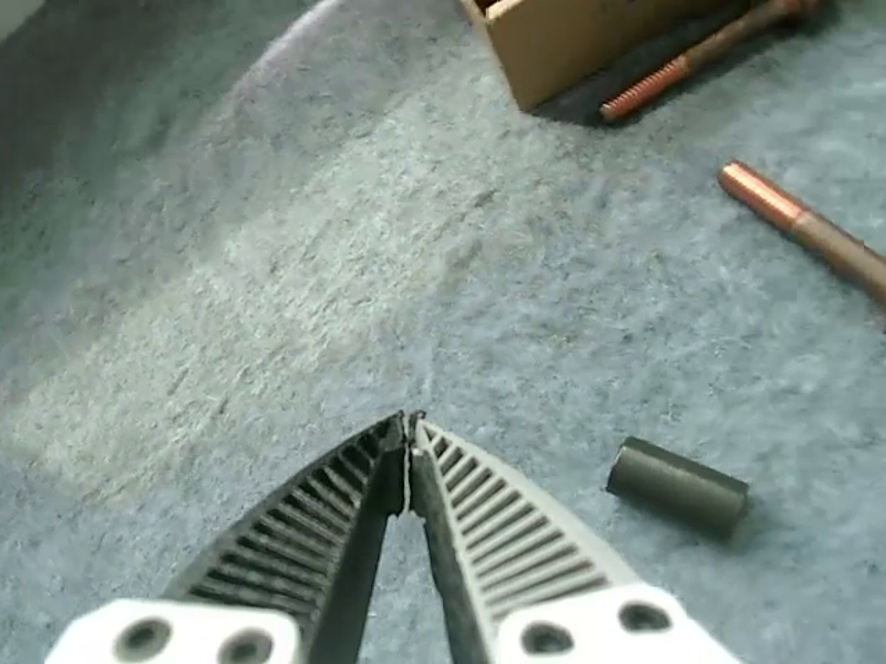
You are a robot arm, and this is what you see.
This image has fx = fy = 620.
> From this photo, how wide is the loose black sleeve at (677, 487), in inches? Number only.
0.6
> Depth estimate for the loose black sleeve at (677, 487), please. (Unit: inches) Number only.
6.7
